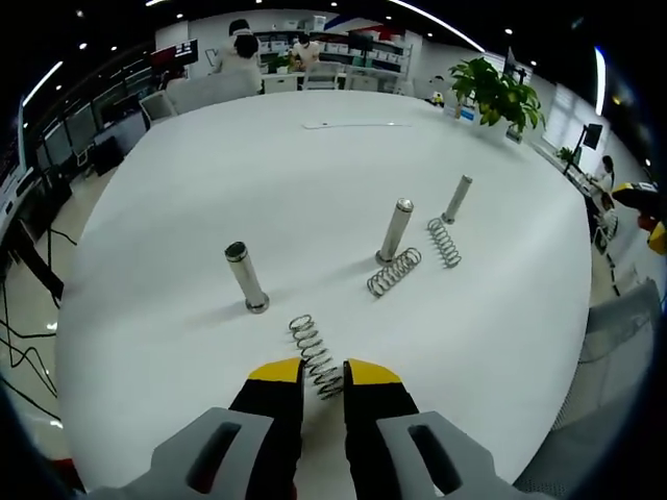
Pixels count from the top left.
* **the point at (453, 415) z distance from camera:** 10.0 cm.
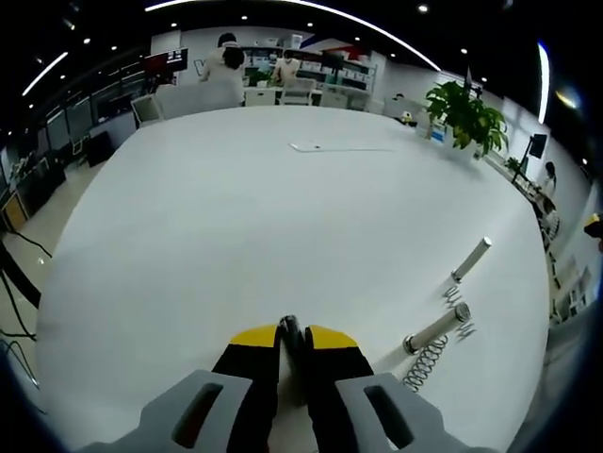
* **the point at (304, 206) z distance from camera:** 22.3 cm.
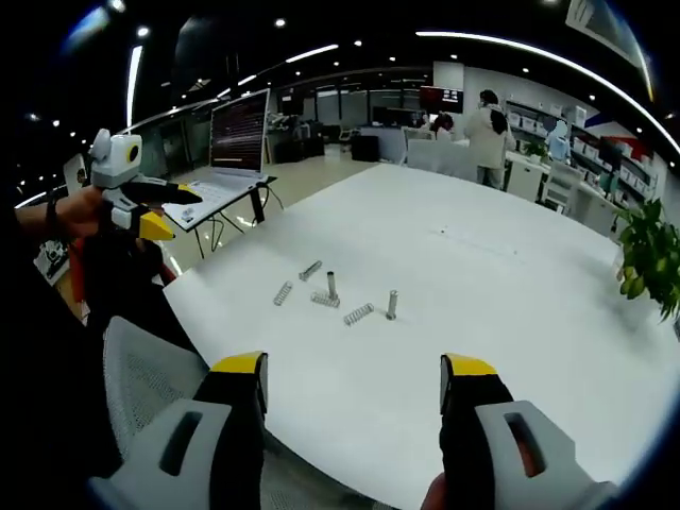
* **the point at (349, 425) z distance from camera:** 22.1 cm.
